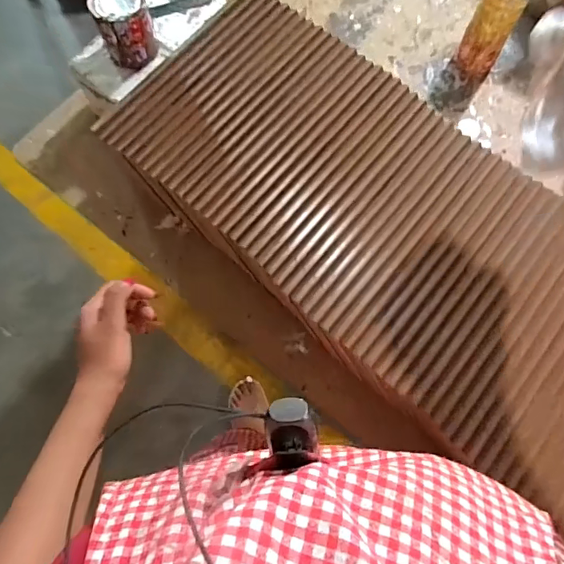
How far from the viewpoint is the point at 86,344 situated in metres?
0.45

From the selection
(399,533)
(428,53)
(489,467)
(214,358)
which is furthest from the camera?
(214,358)

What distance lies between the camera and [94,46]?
2.041 ft

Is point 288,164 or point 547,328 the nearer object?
point 547,328

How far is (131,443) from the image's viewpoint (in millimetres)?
1624

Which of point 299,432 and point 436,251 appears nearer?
point 299,432

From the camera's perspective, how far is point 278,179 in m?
0.56

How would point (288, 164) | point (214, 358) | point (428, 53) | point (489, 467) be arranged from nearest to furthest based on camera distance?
point (489, 467) → point (288, 164) → point (428, 53) → point (214, 358)

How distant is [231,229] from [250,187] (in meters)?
0.06

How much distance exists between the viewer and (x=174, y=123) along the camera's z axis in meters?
0.57

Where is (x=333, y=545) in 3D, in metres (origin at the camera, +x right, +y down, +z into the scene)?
(0.022, 0.109, 0.199)

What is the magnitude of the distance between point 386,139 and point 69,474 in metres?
0.48

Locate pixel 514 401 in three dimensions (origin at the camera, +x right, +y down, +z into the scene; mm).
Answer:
(234, 120, 469)

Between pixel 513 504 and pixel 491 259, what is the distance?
30.9 centimetres

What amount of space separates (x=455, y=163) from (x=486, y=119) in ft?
0.66

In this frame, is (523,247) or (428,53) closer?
(523,247)

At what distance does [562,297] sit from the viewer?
0.49m

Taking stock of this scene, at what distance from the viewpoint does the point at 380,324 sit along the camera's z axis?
49.4 centimetres

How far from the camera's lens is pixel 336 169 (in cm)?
55.6

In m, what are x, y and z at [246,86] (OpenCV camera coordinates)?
(-0.045, -0.251, 0.589)

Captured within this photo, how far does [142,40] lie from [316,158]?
260 millimetres

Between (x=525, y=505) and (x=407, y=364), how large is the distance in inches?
8.66

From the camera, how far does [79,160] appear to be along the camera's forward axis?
2.224 feet
